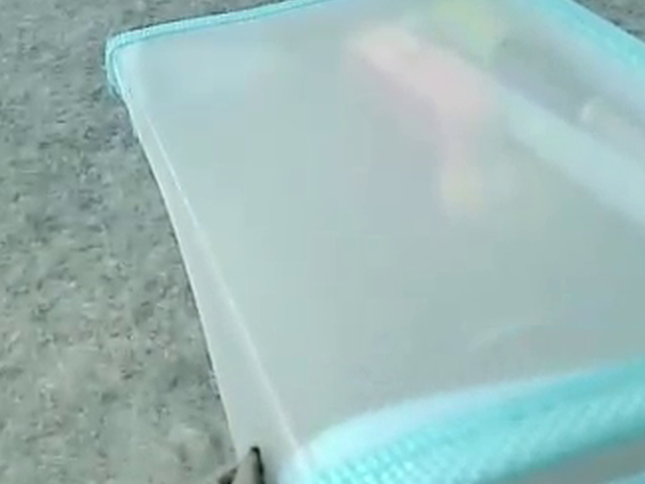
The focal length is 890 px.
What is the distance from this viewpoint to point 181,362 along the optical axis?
0.718 feet

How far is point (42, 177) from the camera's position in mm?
267

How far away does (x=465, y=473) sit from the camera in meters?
0.106

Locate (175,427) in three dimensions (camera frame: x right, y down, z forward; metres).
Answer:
(-0.034, 0.043, 0.208)

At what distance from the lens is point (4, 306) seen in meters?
0.240

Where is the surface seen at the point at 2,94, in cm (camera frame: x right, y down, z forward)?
(-10.0, -4.6, 29.3)

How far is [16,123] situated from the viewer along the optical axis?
28.3cm

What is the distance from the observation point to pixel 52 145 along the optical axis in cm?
27.4

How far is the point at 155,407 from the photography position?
0.212 metres

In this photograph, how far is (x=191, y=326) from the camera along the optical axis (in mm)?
225

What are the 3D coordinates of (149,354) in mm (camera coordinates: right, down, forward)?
(-43, 28, 222)

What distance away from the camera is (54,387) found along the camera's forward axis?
0.724 feet
